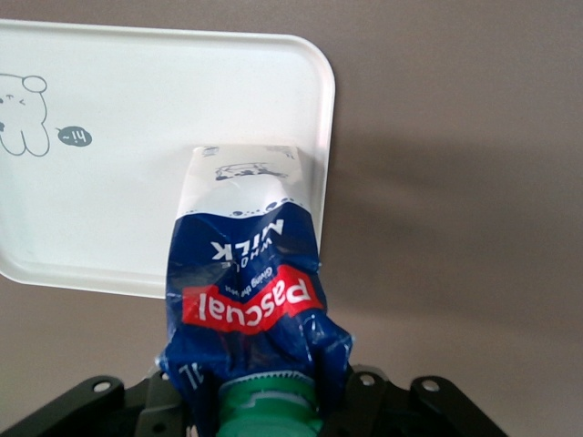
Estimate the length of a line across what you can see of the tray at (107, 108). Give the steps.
Actual span ≈ 22.7 cm
Opposite edges: (154, 296), (168, 30)
Apparent span = √((168 − 154)² + (296 − 30)²) = 266 px
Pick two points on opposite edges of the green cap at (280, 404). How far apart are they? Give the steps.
Actual span ≈ 2.9 cm
Opposite edges: (220, 404), (316, 404)
Apparent span = 316 − 220 = 96 px
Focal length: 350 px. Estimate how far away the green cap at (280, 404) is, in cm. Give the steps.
Depth = focal length × actual span ÷ apparent span = 350 × 2.9 ÷ 96 = 10.6 cm
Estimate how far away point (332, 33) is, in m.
0.24
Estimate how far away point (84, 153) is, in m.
0.29
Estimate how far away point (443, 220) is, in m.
0.28
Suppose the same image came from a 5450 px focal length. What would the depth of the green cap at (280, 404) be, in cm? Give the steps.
Depth = focal length × actual span ÷ apparent span = 5450 × 2.9 ÷ 96 = 164.6 cm
